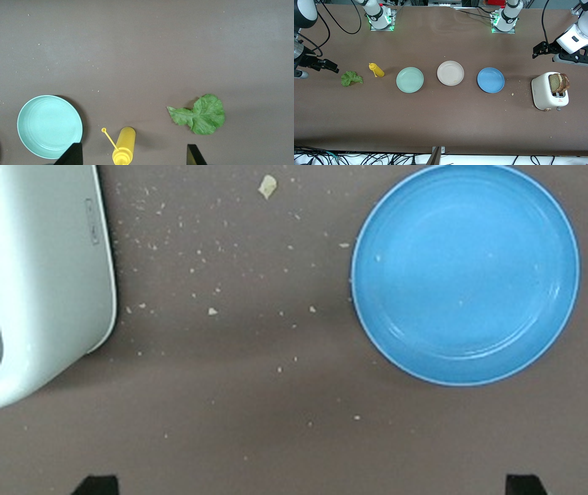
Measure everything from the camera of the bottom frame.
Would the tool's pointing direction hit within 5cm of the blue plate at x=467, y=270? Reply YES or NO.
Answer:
NO
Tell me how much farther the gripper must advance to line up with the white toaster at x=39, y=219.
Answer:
27.5cm
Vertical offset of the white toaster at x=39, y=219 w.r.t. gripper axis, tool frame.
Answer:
5.4cm up
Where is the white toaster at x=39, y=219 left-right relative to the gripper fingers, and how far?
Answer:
20.2cm to the left
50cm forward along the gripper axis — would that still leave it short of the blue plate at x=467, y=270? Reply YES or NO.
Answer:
NO
